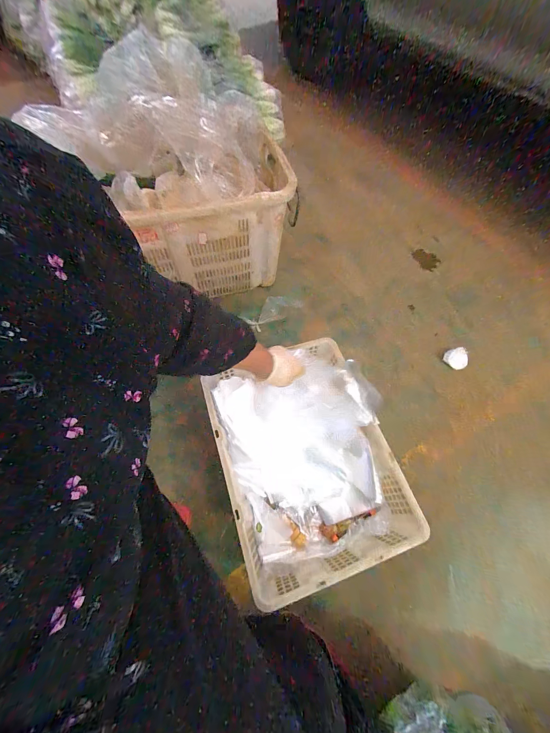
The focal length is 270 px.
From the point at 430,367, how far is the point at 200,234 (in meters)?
0.826

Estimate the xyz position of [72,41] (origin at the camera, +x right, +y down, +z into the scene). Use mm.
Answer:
(-793, -1275, 1072)

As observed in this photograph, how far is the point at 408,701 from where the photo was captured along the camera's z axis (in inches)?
16.04

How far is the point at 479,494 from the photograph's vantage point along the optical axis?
2.658 feet

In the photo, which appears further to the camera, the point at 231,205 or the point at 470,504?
the point at 470,504

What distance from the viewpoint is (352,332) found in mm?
997

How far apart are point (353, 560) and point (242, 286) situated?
799 mm

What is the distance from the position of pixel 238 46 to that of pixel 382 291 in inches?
44.47

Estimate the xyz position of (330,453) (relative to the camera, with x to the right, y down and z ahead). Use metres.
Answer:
(0.135, 0.213, 0.670)

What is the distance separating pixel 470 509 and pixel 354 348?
58.5 centimetres

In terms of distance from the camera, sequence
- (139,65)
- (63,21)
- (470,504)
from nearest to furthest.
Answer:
(139,65), (470,504), (63,21)

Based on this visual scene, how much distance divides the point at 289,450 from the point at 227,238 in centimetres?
59.5

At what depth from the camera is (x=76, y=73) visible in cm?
111.1

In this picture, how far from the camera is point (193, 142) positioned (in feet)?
2.165

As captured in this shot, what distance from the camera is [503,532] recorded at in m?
0.757

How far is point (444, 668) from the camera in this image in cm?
58.3

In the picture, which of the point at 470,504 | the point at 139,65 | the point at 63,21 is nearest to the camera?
the point at 139,65

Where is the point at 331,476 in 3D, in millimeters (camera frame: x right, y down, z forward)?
(135, 265, 659)

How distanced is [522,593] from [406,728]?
51.7 cm

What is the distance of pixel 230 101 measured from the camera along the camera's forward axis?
0.797 m

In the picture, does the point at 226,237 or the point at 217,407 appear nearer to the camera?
the point at 217,407

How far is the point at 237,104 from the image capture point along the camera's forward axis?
808 mm

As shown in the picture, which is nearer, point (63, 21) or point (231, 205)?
point (231, 205)
